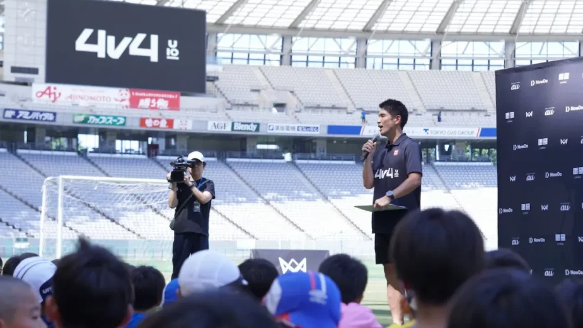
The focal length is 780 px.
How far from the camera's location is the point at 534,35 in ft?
157

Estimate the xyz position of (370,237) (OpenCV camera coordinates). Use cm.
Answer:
(403, 375, 4017)

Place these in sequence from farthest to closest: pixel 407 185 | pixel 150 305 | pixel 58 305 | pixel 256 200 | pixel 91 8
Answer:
1. pixel 256 200
2. pixel 91 8
3. pixel 407 185
4. pixel 150 305
5. pixel 58 305

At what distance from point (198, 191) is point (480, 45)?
4374cm

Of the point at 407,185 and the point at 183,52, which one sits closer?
the point at 407,185

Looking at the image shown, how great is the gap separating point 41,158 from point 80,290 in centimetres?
4022

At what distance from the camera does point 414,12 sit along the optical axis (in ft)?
146

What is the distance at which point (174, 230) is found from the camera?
29.6ft

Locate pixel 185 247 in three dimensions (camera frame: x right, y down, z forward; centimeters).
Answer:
(-119, 94, 882)

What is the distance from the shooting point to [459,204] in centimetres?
4386

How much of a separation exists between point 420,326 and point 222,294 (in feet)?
4.31

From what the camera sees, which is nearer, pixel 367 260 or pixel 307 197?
pixel 367 260

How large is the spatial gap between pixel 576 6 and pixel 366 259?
25.5 meters

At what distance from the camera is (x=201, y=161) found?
8.99 metres

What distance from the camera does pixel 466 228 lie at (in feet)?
8.58

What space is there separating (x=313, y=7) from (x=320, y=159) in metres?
9.63

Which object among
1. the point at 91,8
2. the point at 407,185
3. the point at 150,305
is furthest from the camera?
the point at 91,8

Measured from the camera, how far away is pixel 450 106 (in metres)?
49.1

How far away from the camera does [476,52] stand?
49960 millimetres

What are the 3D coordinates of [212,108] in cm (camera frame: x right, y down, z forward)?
(-437, -304, 4309)

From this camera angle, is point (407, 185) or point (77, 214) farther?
point (77, 214)

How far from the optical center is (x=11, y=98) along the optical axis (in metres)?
38.7

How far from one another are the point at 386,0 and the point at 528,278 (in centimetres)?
4243
